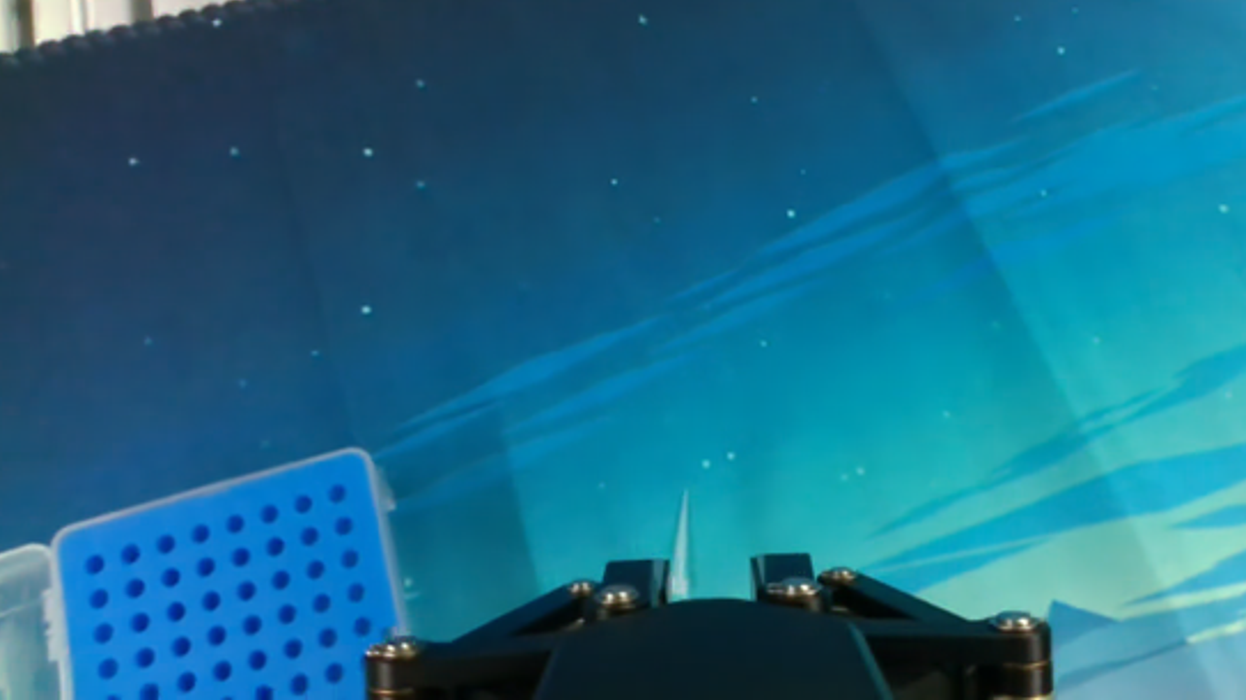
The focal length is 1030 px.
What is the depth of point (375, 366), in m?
0.333
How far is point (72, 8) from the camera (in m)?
0.373
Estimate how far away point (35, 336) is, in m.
0.326
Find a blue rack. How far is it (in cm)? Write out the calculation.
Location: (228, 586)
Edge pixels: (60, 608), (397, 568)
Apparent span = sqrt((397 - 60)^2 + (608 - 568)^2) = 339 px
Actual span: about 8.5 cm
Depth = focal length * actual span / apparent span = 1030 * 8.5 / 339 = 25.8 cm
